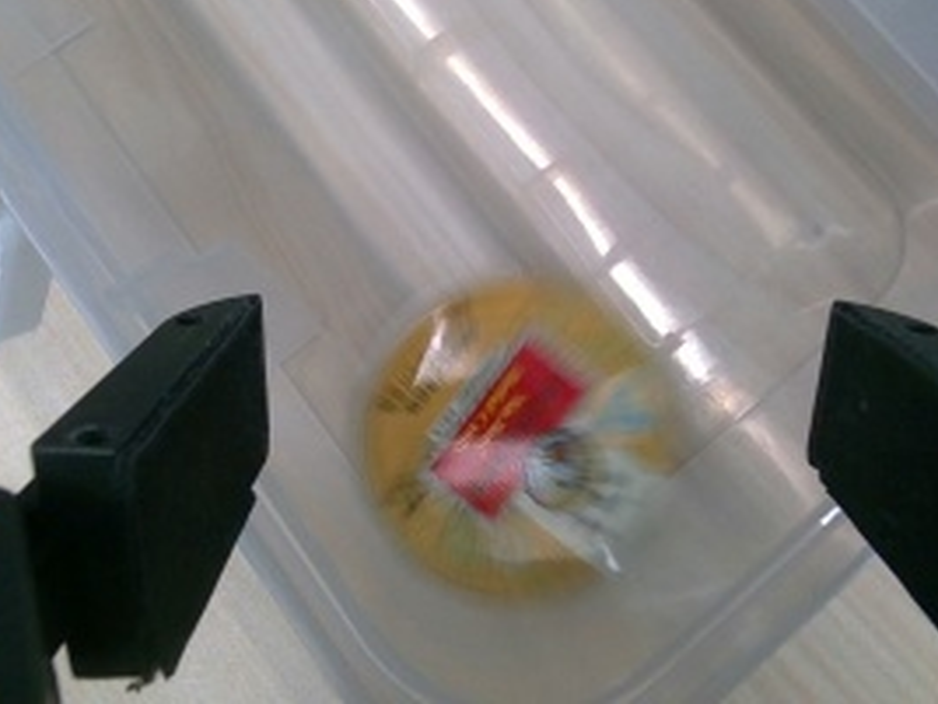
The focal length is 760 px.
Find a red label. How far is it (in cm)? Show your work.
Location: (533, 394)
Opposite edges: (459, 497), (556, 368)
Span in pixels = √((556 - 459)² + (497 - 368)²) = 161 px
Real span ≈ 4.4 cm
Distance = focal length · real span / span in pixels = 760 · 4.4 / 161 = 20.8 cm
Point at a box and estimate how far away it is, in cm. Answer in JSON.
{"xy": [736, 92], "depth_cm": 23.7}
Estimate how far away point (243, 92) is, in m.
0.23
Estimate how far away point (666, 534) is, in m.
0.21
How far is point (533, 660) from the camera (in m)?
0.20
